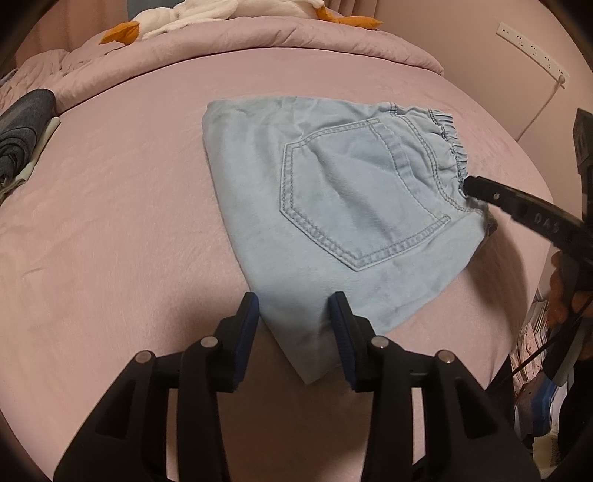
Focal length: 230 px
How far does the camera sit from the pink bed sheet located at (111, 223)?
Approx. 13.4 cm
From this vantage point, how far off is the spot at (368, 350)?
Approx. 7.2 cm
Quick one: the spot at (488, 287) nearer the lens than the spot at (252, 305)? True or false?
False
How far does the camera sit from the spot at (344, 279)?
Approx. 11.6 cm
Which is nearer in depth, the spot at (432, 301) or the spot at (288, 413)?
The spot at (288, 413)
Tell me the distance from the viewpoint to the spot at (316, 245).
Approx. 12.4 cm
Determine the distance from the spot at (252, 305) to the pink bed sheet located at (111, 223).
Approx. 13.6 cm
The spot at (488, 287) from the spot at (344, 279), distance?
Approx. 14.9 cm
